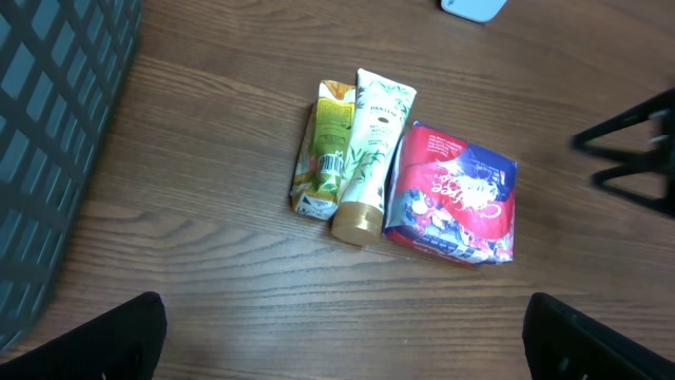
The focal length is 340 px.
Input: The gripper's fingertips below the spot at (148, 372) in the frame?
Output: no
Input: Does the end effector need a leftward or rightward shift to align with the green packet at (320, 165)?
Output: left
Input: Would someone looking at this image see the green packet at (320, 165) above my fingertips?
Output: yes
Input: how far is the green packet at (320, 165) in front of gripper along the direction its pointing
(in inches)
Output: about 8.6 in
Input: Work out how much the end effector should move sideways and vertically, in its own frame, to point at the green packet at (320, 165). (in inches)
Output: 0.7 in to the left, then 1.7 in down
